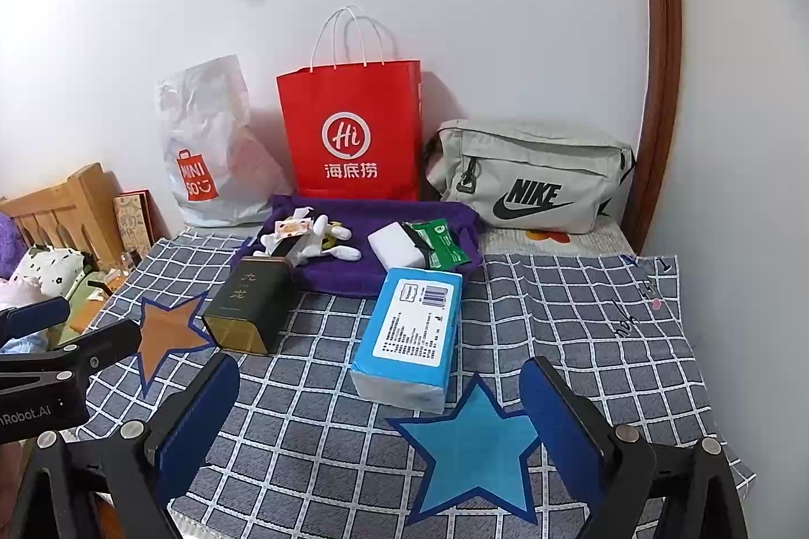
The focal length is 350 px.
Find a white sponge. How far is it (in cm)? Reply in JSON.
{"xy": [393, 246], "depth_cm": 47.6}
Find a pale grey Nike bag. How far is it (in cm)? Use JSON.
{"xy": [521, 175], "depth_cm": 52.0}
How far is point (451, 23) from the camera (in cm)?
51.4
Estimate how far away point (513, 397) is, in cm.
31.8
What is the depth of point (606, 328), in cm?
36.9
